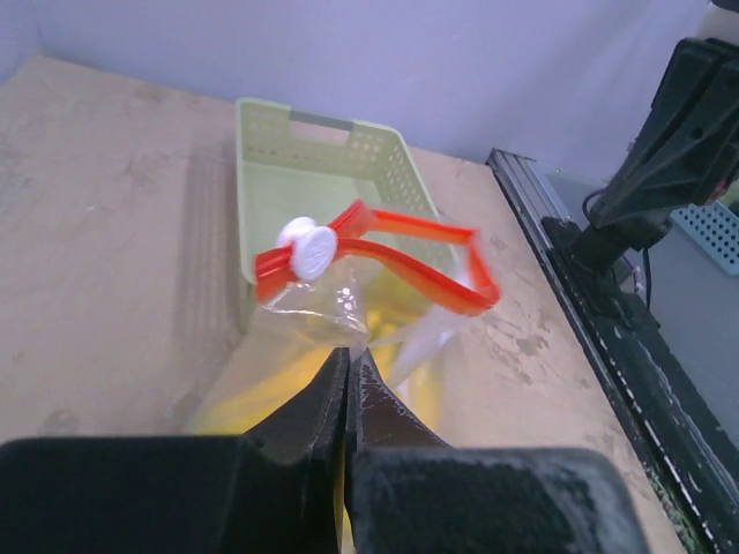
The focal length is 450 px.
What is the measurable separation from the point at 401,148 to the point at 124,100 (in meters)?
0.372

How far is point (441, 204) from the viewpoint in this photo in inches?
26.50

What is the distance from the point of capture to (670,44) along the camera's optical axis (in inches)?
28.80

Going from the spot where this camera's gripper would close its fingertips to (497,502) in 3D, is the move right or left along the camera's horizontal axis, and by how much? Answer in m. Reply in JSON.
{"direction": "right", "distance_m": 0.016}

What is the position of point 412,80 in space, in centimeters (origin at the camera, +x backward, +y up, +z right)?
(-72.6, 32.6, 6.1)

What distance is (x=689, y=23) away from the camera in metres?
0.711

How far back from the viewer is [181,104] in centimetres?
62.6

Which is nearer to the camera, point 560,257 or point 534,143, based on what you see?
point 560,257

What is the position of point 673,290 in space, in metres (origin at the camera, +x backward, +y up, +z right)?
(-0.709, -0.015, 0.476)

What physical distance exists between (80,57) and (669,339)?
925mm

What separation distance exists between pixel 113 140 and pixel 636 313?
2.331 ft

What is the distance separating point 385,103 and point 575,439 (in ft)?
1.890

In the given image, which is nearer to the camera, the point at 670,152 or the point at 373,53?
the point at 670,152

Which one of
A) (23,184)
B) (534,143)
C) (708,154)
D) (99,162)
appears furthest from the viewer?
(534,143)

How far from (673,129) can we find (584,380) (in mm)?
297

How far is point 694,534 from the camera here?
0.416 metres

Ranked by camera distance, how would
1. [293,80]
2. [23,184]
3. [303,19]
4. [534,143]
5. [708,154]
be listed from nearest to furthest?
1. [708,154]
2. [23,184]
3. [303,19]
4. [293,80]
5. [534,143]

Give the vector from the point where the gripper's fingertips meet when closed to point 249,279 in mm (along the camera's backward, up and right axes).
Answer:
(-193, 26, -87)

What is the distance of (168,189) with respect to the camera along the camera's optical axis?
49.9cm

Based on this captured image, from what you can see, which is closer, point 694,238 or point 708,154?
point 708,154

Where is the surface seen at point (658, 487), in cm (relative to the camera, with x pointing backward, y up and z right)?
(-43.8, -20.4, 28.0)

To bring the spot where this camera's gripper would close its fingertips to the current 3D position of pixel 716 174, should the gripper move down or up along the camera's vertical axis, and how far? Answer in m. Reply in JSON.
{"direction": "up", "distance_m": 0.099}

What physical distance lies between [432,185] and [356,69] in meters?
0.218

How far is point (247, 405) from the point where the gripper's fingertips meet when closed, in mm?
241

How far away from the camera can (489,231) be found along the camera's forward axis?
2.168 ft

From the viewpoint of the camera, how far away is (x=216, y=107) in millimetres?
648

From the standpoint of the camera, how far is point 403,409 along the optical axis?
0.092 meters
